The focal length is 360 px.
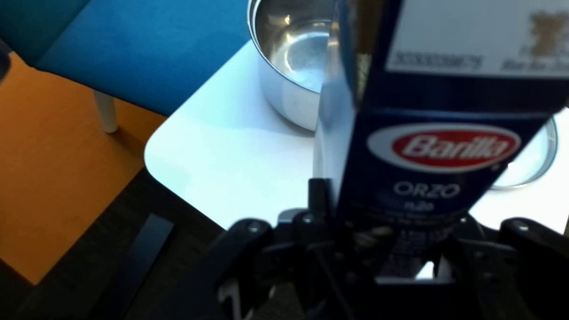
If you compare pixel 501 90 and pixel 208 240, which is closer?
pixel 501 90

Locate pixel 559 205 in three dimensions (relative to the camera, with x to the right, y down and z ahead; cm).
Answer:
(30.4, 5.0, 38.3)

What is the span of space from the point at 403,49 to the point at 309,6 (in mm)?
398

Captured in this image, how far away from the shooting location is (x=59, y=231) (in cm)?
96.2

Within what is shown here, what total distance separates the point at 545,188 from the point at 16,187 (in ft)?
3.894

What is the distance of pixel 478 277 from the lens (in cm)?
8.7

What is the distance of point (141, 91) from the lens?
26.77 inches

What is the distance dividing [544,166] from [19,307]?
112.5 cm

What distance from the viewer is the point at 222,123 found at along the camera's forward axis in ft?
1.315

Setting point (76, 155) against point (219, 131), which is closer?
point (219, 131)

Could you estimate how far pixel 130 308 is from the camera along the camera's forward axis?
90.0 cm

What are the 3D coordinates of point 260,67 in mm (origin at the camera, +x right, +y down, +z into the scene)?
(-24, -92, 351)

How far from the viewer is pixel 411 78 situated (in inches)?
2.49

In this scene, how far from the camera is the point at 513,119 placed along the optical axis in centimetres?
6.8

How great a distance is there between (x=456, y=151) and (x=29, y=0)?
2.596 feet

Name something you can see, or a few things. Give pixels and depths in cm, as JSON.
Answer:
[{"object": "blue box", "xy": [419, 179], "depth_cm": 8.4}]

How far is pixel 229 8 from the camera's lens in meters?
0.711
